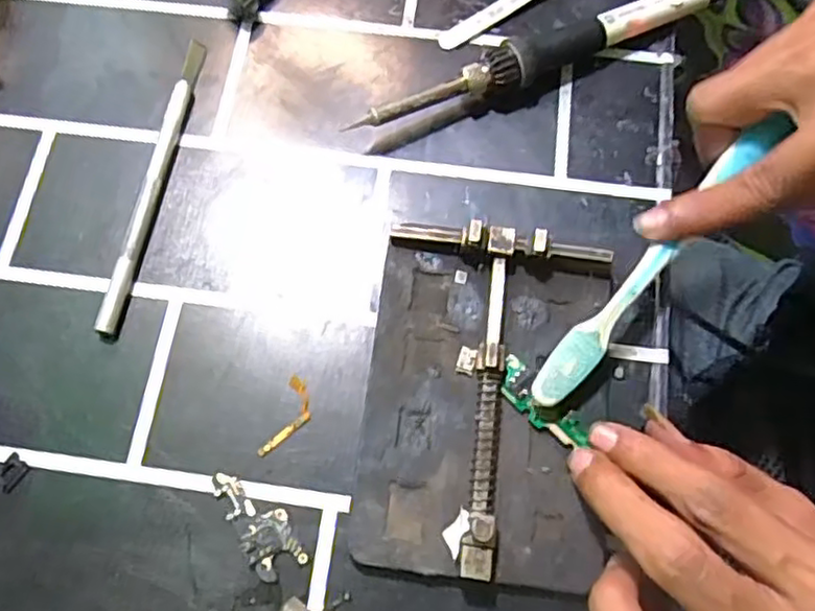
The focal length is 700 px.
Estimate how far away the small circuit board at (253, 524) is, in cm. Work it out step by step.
Edges: (219, 472), (274, 583)
Physical size across the line of sight: about 4.4 cm
Size in pixels = sqrt((274 - 219)^2 + (583 - 472)^2) = 124 px
Depth = focal length * physical size / size in pixels = 700 * 4.4 / 124 = 24.8 cm
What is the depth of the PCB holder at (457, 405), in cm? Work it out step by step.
Edges: (478, 220), (481, 583)
Physical size across the line of sight: about 13.3 cm
Size in pixels = sqrt((481 - 478)^2 + (583 - 220)^2) = 363 px
Depth = focal length * physical size / size in pixels = 700 * 13.3 / 363 = 25.6 cm
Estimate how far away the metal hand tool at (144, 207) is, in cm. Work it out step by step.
Edges: (201, 43), (103, 337)
Physical size across the line of sight: about 13.2 cm
Size in pixels = sqrt((201 - 103)^2 + (337 - 43)^2) = 310 px
Depth = focal length * physical size / size in pixels = 700 * 13.2 / 310 = 29.8 cm
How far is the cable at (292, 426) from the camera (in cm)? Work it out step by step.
Edges: (297, 374), (261, 457)
Physical size across the line of sight: about 3.4 cm
Size in pixels = sqrt((297 - 261)^2 + (457 - 374)^2) = 90 px
Depth = focal length * physical size / size in pixels = 700 * 3.4 / 90 = 26.4 cm
